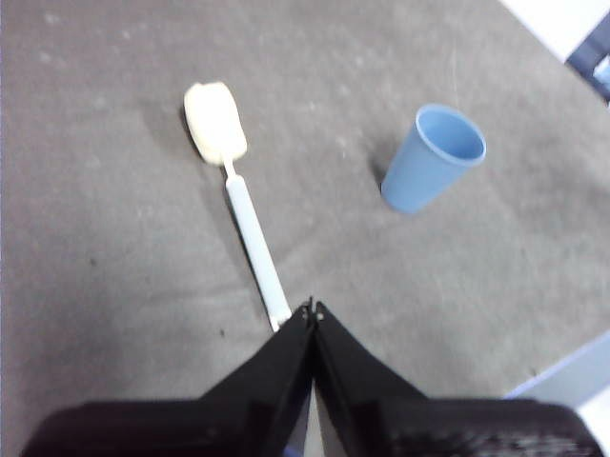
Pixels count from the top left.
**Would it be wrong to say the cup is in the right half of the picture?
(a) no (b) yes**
a

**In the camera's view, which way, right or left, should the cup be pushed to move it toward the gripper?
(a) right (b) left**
b

